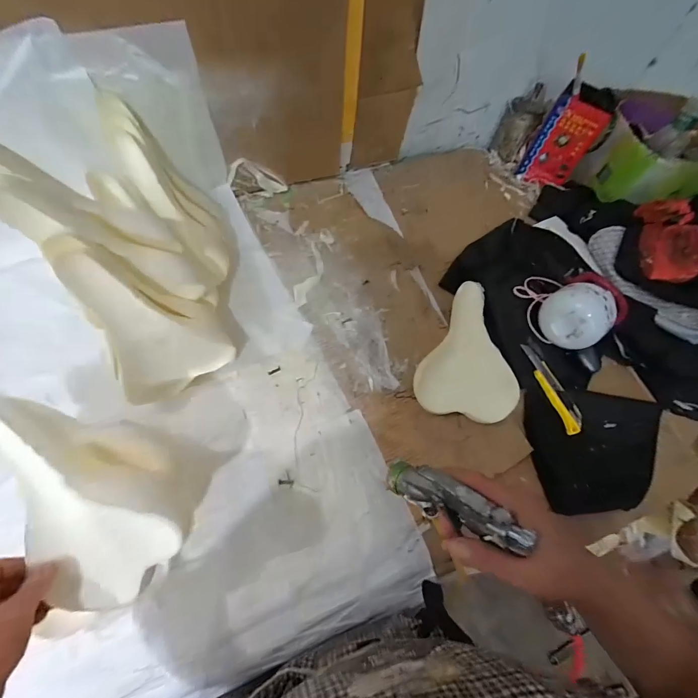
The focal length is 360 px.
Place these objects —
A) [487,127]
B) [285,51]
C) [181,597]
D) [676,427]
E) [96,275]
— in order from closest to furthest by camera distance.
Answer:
[96,275], [181,597], [285,51], [676,427], [487,127]

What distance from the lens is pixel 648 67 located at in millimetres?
912

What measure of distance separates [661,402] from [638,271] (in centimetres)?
26.1

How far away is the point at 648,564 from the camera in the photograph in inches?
53.02

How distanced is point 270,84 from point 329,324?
41.2 cm

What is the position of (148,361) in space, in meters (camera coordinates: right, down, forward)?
(-0.293, 0.019, 0.533)

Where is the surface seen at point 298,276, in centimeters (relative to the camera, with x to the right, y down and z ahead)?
(-10.0, -14.3, 71.6)

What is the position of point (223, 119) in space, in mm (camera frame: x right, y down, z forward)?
(-221, -406, 644)

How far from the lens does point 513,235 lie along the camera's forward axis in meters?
0.755

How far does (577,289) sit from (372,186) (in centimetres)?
47.3

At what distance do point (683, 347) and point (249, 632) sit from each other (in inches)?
35.19

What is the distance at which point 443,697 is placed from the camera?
23.4 cm

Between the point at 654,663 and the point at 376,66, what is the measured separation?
35.59 inches

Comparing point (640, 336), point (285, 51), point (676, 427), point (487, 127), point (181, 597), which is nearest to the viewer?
point (181, 597)

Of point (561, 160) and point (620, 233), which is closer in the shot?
point (620, 233)

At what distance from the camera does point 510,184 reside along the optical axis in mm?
918

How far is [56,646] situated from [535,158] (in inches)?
48.16

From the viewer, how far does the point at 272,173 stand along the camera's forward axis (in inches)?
30.05

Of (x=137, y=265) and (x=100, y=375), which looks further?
(x=100, y=375)

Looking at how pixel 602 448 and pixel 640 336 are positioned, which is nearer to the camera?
pixel 602 448

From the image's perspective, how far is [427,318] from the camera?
701 mm

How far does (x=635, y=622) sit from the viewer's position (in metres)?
0.272

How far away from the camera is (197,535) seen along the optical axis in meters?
0.515
